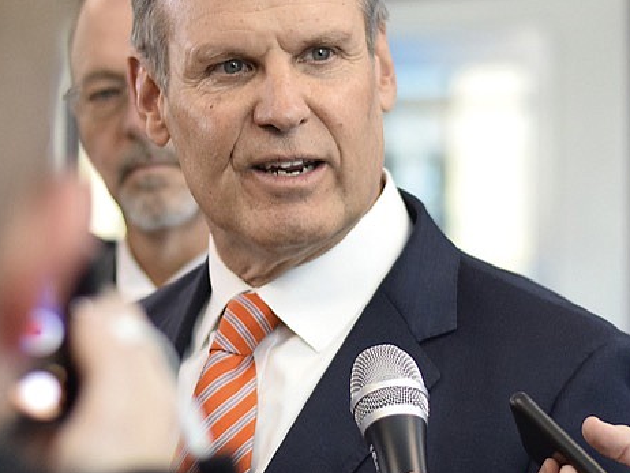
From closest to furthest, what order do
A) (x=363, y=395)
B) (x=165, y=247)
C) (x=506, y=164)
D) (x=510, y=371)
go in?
(x=363, y=395) → (x=510, y=371) → (x=165, y=247) → (x=506, y=164)

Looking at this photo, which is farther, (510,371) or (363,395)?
(510,371)

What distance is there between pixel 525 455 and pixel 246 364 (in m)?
0.50

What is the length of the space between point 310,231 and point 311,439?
0.36 metres

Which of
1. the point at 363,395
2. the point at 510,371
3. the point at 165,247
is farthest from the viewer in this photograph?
the point at 165,247

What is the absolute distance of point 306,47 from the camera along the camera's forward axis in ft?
8.19

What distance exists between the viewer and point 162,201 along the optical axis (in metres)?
3.54

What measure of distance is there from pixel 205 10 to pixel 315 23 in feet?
0.65

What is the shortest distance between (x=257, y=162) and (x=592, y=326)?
618mm

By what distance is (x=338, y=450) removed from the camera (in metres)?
2.23

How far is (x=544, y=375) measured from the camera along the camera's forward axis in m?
2.21

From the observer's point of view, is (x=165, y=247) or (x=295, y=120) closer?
(x=295, y=120)

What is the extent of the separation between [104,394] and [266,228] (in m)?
1.23

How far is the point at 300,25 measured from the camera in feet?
8.10

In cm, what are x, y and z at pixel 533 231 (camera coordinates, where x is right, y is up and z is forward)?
(119, 3, 826)

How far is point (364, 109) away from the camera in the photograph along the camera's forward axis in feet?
8.28

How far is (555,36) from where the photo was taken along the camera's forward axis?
8.21 meters

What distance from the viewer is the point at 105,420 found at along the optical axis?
1.23 metres

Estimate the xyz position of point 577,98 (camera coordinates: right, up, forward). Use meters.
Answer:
(1.41, 0.74, 8.19)

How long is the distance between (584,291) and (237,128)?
5680 mm

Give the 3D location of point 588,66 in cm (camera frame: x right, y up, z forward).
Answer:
(147, 92, 819)

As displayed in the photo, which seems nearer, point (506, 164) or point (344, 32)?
point (344, 32)

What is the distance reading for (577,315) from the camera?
2303mm
